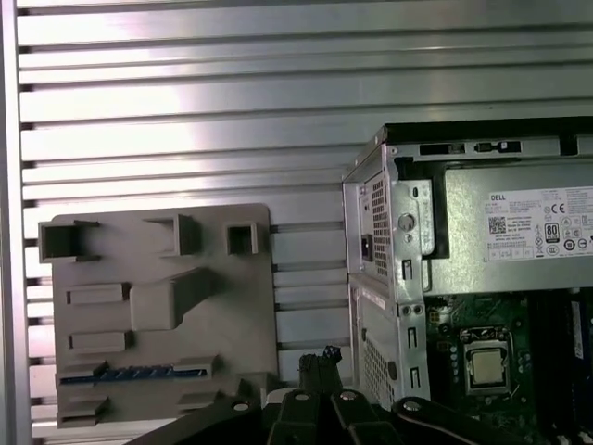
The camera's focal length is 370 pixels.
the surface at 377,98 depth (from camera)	382 millimeters
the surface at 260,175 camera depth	377 millimeters
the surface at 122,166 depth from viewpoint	374 millimeters
